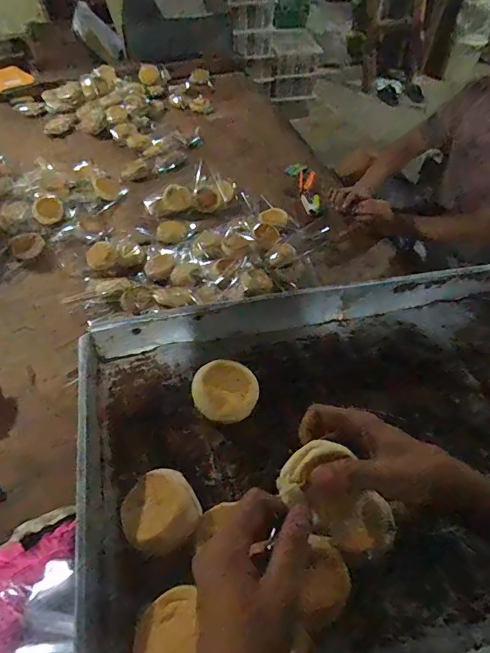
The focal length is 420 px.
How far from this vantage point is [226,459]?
0.480 m

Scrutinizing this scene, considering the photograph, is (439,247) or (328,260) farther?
(439,247)

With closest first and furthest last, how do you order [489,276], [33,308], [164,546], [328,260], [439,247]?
1. [164,546]
2. [489,276]
3. [33,308]
4. [328,260]
5. [439,247]

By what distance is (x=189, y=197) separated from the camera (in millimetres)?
1174

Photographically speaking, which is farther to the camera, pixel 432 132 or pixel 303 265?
pixel 432 132

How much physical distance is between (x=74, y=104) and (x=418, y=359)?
1.587 metres

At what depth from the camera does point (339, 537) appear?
0.336 m

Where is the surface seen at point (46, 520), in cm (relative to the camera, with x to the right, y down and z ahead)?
(-27.6, 27.1, 59.2)

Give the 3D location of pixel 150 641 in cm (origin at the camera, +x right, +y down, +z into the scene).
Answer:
(-7.6, 25.5, 34.3)

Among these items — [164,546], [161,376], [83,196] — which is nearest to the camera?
[164,546]

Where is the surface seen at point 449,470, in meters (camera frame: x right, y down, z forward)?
(0.174, 0.123, 0.361)

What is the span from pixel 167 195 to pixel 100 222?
0.198 meters

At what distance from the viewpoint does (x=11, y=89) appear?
165.7cm

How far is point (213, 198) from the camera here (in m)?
1.169

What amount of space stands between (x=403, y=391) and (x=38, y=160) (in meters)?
1.273

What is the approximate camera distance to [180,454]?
479 mm

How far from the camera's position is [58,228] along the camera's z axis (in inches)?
44.99

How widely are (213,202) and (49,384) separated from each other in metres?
0.639

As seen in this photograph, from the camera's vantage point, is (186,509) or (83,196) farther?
(83,196)

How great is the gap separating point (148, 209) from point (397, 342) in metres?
0.847

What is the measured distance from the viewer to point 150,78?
1698 millimetres

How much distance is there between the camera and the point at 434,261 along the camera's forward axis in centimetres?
143.7

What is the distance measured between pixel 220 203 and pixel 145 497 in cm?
89.0
